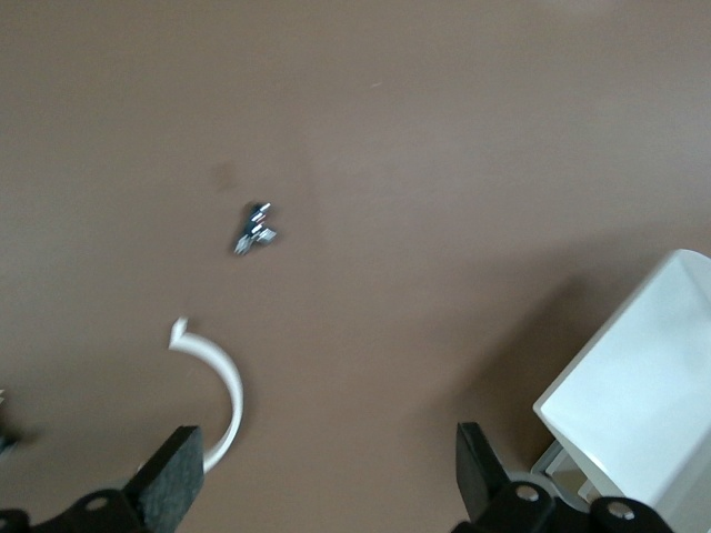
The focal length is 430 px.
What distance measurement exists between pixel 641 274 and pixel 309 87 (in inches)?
21.73

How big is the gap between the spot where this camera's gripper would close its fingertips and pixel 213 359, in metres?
0.349

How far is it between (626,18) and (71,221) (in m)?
0.776

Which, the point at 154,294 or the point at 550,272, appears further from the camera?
the point at 550,272

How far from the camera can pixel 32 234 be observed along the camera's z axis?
0.438 metres

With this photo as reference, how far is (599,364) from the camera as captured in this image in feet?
1.526

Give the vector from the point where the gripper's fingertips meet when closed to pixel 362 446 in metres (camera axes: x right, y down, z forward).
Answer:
(0.015, 0.159, 0.376)

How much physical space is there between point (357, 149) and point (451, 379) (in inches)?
12.60

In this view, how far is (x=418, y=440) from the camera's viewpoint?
56.0cm

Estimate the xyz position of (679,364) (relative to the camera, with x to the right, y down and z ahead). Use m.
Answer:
(0.384, 0.112, 0.511)

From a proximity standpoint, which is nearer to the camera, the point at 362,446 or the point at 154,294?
the point at 154,294

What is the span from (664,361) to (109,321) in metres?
0.633

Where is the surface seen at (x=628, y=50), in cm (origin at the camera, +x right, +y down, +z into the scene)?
(39.3, -32.3, 62.3)

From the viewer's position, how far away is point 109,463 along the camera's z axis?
0.465 metres

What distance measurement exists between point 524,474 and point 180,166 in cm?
59.9

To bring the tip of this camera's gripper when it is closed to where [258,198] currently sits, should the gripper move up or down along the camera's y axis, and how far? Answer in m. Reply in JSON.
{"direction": "up", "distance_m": 0.146}

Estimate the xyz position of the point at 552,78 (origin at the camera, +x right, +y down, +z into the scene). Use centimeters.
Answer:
(26.8, -26.8, 59.2)

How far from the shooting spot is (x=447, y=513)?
0.575 meters

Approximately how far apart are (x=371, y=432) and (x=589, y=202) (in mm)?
443

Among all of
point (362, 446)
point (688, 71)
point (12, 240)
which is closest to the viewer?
point (12, 240)

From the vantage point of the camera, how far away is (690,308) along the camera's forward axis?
1.672 feet

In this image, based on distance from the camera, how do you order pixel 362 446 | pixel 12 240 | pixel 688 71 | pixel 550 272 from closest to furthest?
pixel 12 240, pixel 362 446, pixel 550 272, pixel 688 71

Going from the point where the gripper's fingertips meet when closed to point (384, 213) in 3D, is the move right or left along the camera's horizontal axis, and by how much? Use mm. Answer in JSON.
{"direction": "right", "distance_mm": 43}

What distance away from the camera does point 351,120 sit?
1.707 ft

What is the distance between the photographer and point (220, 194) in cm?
48.4

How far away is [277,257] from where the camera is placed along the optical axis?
0.503 metres

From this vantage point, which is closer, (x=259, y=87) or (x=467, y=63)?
(x=259, y=87)
